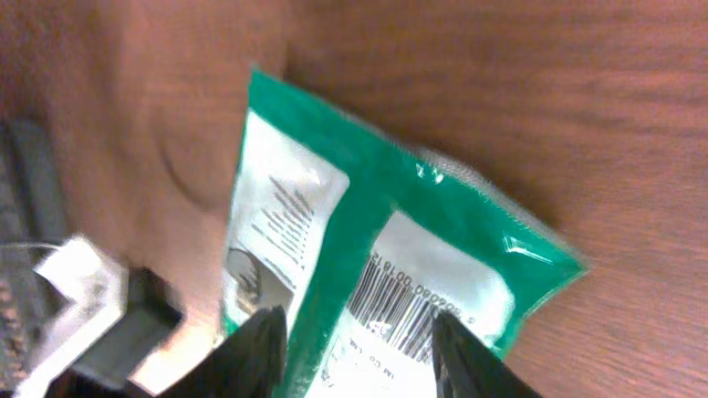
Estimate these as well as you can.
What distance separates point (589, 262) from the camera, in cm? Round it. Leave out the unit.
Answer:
10
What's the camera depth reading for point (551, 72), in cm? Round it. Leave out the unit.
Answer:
10
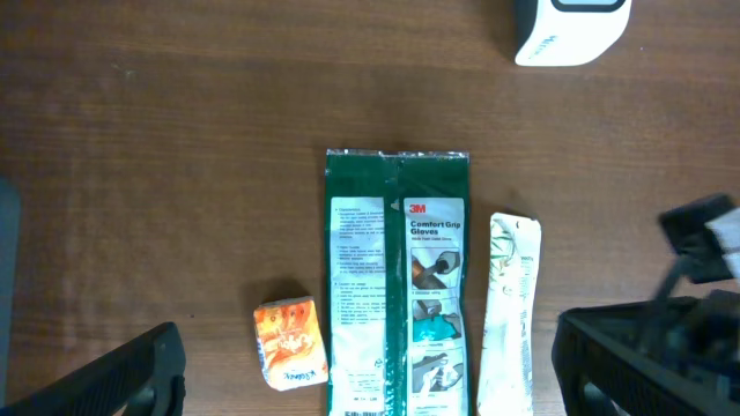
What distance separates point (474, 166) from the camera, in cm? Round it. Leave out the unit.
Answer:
38
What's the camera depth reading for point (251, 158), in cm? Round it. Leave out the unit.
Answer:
36
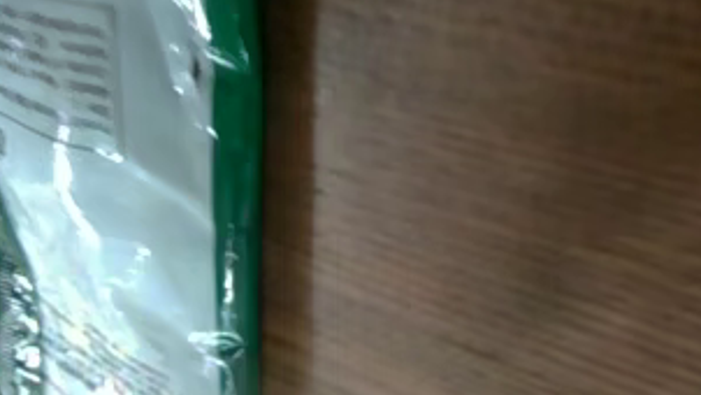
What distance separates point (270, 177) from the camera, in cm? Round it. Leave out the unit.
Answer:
12
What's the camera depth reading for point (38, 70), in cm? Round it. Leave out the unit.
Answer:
13
